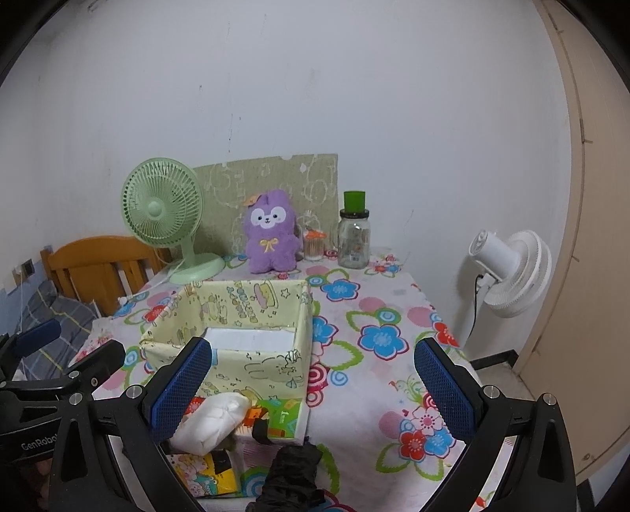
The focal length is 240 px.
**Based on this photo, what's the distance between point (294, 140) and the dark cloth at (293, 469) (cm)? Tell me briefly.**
I get 68.3 centimetres.

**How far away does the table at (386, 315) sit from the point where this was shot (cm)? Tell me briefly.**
The table at (386, 315) sits about 41.7 centimetres away.

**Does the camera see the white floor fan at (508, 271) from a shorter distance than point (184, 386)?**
nope

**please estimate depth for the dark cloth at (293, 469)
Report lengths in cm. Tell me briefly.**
Roughly 16.7 centimetres.

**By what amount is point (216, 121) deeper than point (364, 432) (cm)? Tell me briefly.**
Point (216, 121) sits 33.3 centimetres further back.

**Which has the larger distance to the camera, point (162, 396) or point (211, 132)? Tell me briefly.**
Point (211, 132) lies farther out.

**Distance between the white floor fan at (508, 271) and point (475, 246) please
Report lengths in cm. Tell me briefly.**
Approximately 13.3 centimetres.

